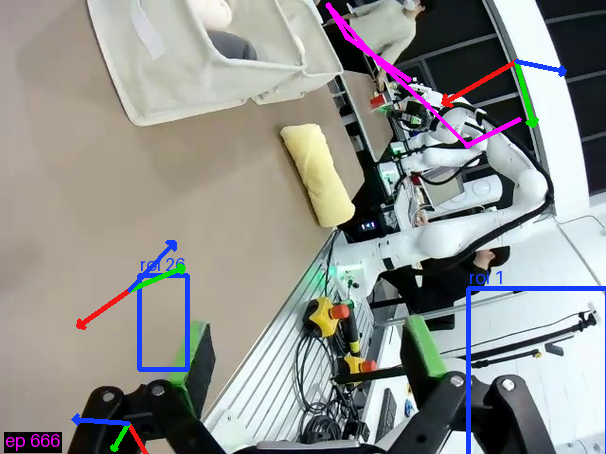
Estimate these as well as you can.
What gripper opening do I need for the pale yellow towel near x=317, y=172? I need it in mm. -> 73
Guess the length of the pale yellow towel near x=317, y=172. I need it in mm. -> 216
